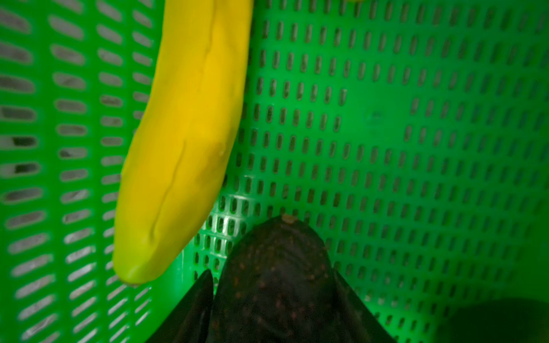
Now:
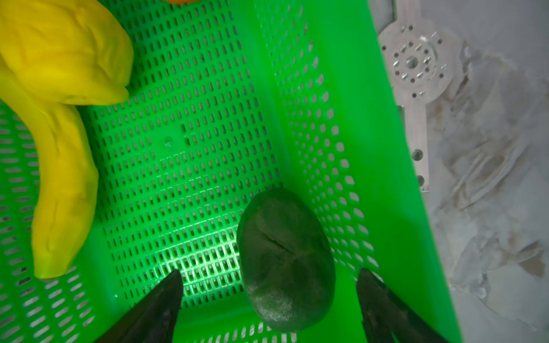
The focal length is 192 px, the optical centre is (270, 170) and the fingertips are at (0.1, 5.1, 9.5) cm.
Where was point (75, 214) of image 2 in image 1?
[203, 181]
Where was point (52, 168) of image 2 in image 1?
[192, 67]
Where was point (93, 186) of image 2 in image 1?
[234, 134]
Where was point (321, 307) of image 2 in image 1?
out of view
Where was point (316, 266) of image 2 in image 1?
out of view
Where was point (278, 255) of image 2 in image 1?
out of view
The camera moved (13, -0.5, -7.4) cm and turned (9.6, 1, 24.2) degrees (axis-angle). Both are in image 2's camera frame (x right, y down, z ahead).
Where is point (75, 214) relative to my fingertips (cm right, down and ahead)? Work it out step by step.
Same point in image 1: (203, 181)
Lens distortion: small
Corrected for the turn = (203, 181) rotated by (-9.6, -1, -24.2) degrees = (215, 242)
Shift in x = 215 − 75 = 140 px
Pixels from centre = 215 − 270 = -55 px
Depth = (focal length × move right − pixels from centre × move ahead) / shift = (192 × 13 − (-55) × (-7.4)) / 140 = (2496 − 407) / 140 = 2089 / 140 = 14.9 cm
Right of the camera ≈ -15.2 cm
Down from the camera ≈ 3.2 cm
Offset = (right, down, depth) − fingertips = (-15.2, 3.2, 14.9) − (0.1, 5.1, 9.5) = (-15.3, -1.9, 5.4) cm
Between the fingers? no
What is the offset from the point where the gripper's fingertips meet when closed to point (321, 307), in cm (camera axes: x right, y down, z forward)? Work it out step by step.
Same point in image 1: out of view, so can't triangulate
Estimated depth ≈ 10.7 cm
Right of the camera ≈ 2.8 cm
Down from the camera ≈ 7.1 cm
Offset = (right, down, depth) − fingertips = (2.8, 7.1, 10.7) − (0.1, 5.1, 9.5) = (2.7, 2.0, 1.2) cm
Between the fingers? no
